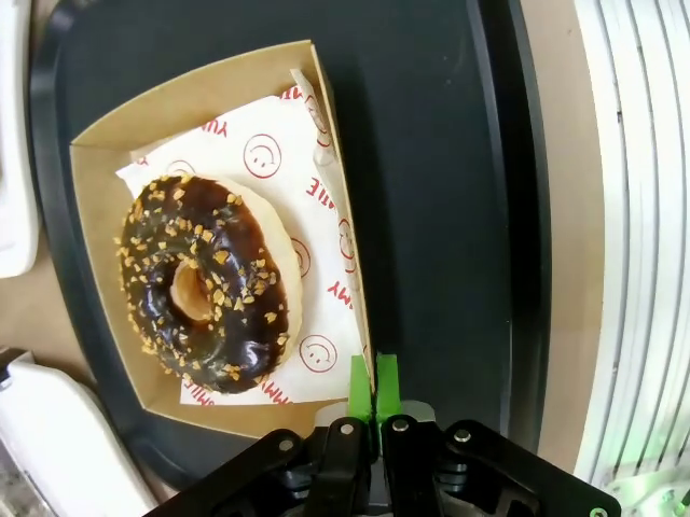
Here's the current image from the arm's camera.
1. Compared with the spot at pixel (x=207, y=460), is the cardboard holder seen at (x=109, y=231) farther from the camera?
nope
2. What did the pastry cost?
Can't tell from the photo.
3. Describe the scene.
A chocolate-glazed donut topped with golden crumbs sits on printed paper in an open cardboard box, which rests on a dark tray. A black gripper with green fingertips is at the edge of the box. White objects are partly visible on the left, and a white ribbed surface is on the right.
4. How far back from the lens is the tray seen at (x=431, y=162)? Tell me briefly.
The camera is 5.8 inches from the tray seen at (x=431, y=162).
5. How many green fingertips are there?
There are two green fingertips.
